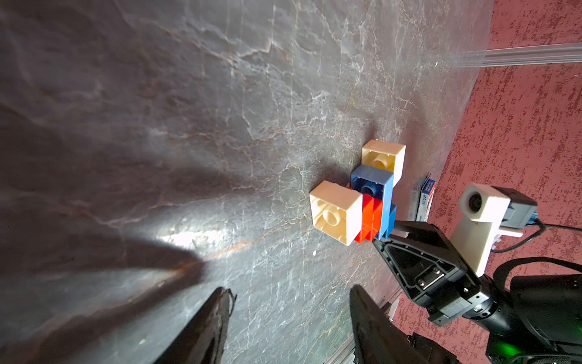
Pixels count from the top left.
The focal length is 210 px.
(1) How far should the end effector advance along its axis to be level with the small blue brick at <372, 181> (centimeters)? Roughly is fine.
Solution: 9 centimeters
